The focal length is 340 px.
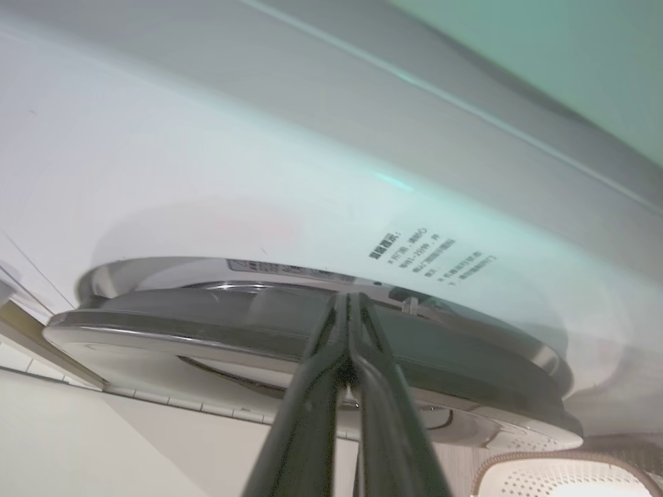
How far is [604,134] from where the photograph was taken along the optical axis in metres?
0.12

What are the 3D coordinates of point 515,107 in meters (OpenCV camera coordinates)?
(0.064, -0.049, 0.118)

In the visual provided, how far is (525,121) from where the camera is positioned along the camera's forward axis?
0.12m

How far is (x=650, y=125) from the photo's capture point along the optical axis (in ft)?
0.37

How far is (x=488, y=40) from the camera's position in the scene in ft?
0.35

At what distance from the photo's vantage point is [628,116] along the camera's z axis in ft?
0.37

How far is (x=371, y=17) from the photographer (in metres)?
0.11

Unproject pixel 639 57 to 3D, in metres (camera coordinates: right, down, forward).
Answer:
(0.094, -0.058, 0.098)

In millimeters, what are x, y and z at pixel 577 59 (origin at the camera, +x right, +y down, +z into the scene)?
(76, -59, 103)

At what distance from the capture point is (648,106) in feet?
0.36

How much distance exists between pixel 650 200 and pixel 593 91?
0.06m

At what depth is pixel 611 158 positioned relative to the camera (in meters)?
0.12

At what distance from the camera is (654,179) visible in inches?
5.02
